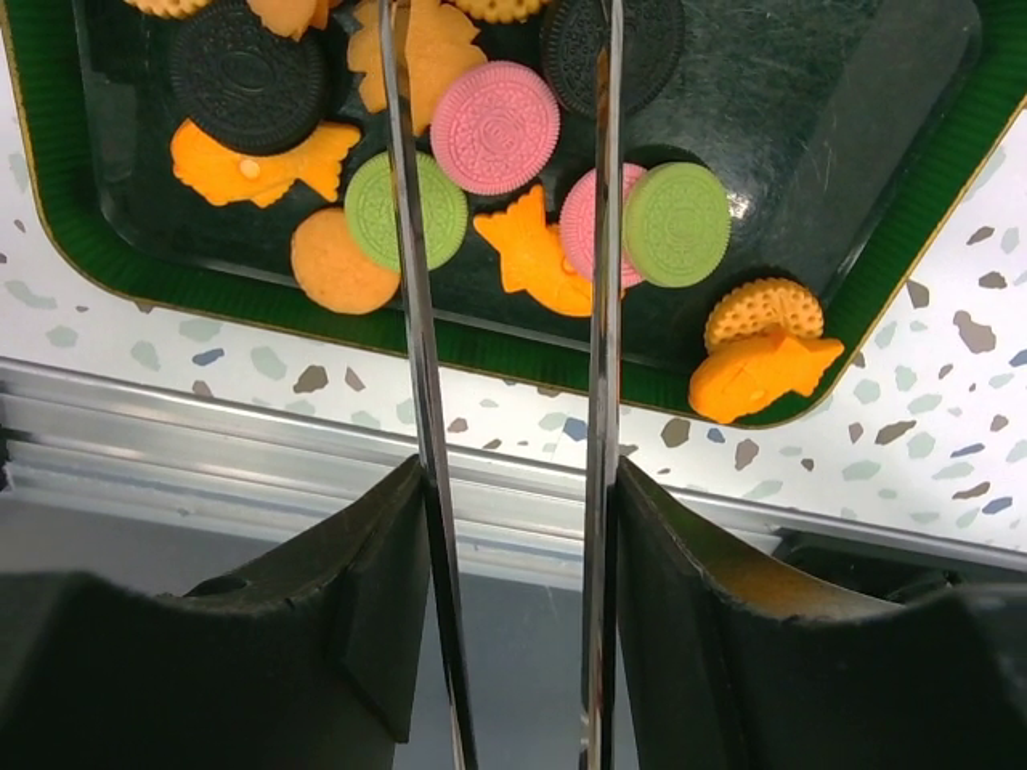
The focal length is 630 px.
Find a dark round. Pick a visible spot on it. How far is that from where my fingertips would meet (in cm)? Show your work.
Where the fingertips would meet: pixel (520, 471), depth ≈ 14.9 cm
Dark round: pixel (247, 84), depth ≈ 19.1 cm
Forward = object depth − fingertip depth = 19.1 − 14.9 = 4.2 cm
Right of the fingertips ≈ -8.4 cm
Down from the fingertips ≈ -11.3 cm
Straight-line distance = √(forward² + right² + down²) = √(4.2² + (-8.4)² + (-11.3)²) = 14.7 cm
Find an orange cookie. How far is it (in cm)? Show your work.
Position in the image: (332, 271)
Opposite edges: (300, 224), (374, 309)
Size in the image = √((374 − 300)² + (309 − 224)²) = 113 px
Physical size ≈ 4.2 cm
Distance = focal length × physical size ÷ size in the image = 630 × 4.2 ÷ 113 = 23.4 cm
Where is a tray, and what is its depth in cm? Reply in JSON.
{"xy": [843, 119], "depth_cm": 22.4}
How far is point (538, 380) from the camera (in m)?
0.267
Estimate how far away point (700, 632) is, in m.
0.074
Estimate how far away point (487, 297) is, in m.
0.264
